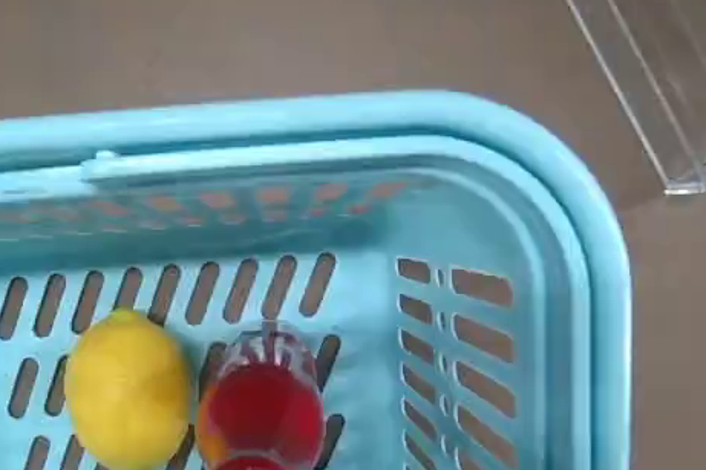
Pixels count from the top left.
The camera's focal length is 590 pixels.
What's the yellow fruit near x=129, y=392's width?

0.071 m.

